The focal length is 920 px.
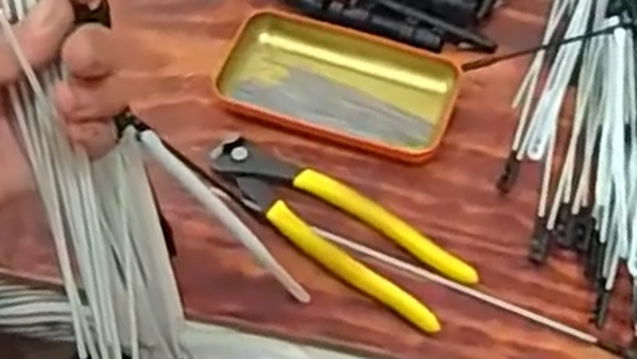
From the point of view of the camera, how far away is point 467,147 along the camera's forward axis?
563 millimetres

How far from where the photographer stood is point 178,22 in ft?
2.08

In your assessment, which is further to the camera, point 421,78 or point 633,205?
point 421,78

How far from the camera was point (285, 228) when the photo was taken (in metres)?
0.53

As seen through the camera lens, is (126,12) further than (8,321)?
Yes

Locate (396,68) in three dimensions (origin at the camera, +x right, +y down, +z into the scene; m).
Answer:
(0.049, -0.071, 0.586)

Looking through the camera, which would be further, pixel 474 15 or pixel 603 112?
pixel 474 15

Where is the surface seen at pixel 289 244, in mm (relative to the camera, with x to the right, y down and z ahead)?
(-16, 37, 530)

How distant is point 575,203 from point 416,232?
93mm

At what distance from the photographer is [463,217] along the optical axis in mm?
538

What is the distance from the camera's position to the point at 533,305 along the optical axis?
507 mm

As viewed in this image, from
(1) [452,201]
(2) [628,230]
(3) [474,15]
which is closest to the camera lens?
(2) [628,230]

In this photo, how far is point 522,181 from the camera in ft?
1.80

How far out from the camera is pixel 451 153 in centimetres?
56.1

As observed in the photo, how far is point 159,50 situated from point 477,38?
0.21 meters

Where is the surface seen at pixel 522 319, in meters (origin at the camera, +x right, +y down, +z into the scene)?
(0.112, 0.077, 0.503)

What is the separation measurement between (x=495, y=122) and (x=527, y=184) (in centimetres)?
4.8

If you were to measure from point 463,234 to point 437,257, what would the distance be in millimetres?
24

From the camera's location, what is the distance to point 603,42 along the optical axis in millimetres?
555

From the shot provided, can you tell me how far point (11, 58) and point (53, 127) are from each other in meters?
0.04

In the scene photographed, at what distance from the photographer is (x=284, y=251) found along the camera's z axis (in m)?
0.53

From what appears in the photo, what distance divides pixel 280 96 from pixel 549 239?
0.19 m

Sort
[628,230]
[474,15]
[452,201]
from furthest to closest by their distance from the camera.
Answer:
[474,15]
[452,201]
[628,230]
